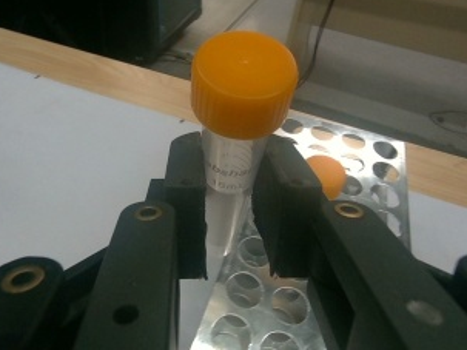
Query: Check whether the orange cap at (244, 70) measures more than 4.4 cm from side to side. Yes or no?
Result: no
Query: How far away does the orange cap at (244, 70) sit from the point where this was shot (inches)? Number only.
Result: 2.4
